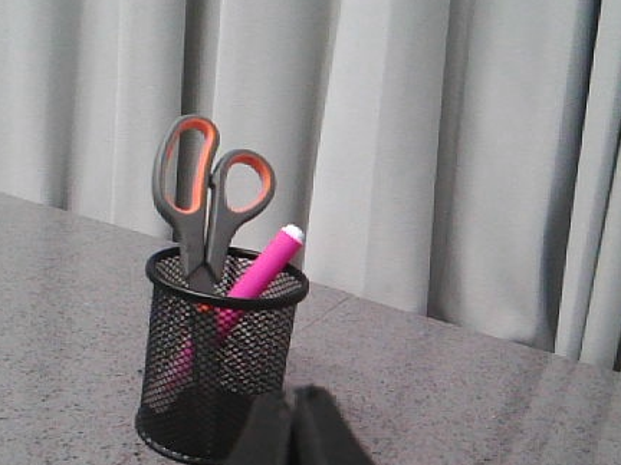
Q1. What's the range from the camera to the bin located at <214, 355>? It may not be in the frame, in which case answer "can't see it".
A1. 0.355 m

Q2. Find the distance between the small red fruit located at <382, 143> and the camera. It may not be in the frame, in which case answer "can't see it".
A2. can't see it

